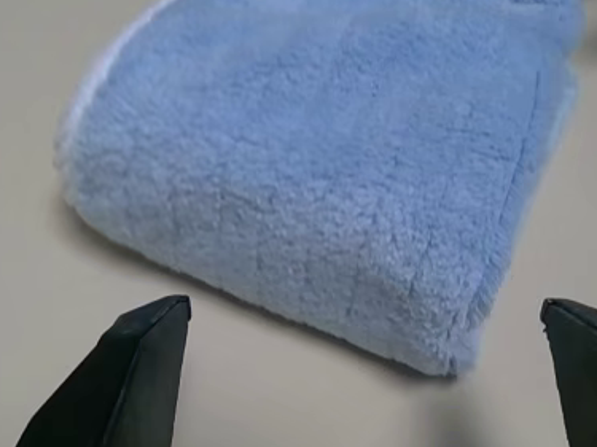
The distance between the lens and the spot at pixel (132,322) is 10.2 cm.
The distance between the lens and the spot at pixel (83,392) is 8.4 cm.
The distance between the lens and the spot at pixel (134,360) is 9.1 cm.
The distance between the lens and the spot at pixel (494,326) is 18.9 cm.
